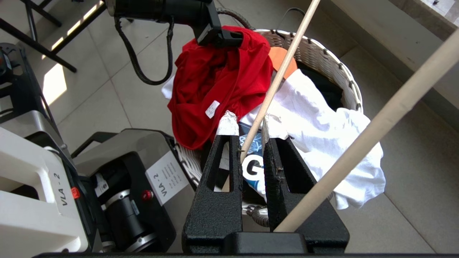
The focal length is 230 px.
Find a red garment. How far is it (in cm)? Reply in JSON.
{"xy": [223, 74], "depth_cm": 39.8}
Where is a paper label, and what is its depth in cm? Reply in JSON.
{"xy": [168, 180], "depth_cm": 56.8}
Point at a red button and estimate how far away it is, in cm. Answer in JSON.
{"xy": [75, 192], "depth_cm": 45.6}
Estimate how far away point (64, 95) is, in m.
1.190
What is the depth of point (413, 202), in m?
0.589
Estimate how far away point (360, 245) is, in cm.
60.5
